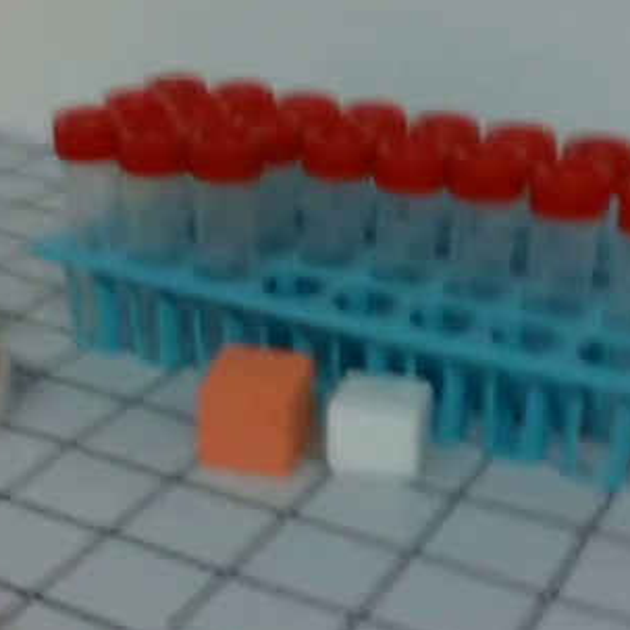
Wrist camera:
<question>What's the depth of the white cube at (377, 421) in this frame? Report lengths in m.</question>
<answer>Approx. 0.441 m.</answer>
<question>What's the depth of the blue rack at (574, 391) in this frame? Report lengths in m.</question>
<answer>Approx. 0.436 m.</answer>
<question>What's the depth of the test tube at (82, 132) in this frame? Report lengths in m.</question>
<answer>Approx. 0.495 m.</answer>
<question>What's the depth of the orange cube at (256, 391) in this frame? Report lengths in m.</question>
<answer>Approx. 0.439 m.</answer>
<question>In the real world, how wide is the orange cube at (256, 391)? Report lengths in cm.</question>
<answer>Approx. 4.3 cm.</answer>
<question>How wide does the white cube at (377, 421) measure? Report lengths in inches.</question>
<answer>Approx. 1.5 in.</answer>
